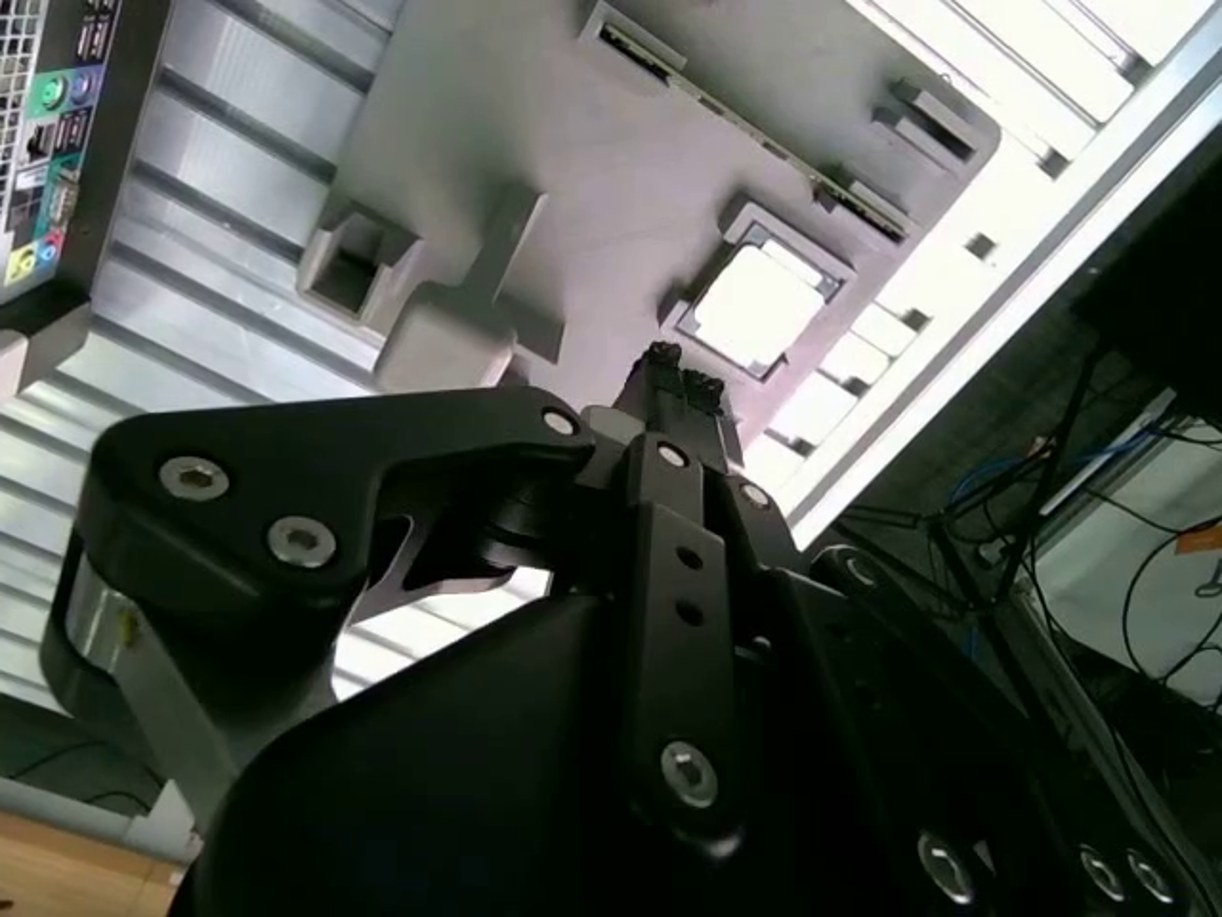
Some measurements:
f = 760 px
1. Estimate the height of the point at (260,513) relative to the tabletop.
26 centimetres
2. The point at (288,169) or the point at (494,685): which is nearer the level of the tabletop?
the point at (288,169)
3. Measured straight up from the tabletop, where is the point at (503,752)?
27 centimetres
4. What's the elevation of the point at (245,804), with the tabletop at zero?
28 centimetres
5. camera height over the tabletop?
32 centimetres
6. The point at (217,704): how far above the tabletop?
27 centimetres
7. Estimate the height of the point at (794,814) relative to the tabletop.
27 centimetres
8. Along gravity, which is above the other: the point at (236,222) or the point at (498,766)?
the point at (498,766)
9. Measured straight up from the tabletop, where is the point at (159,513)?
26 centimetres
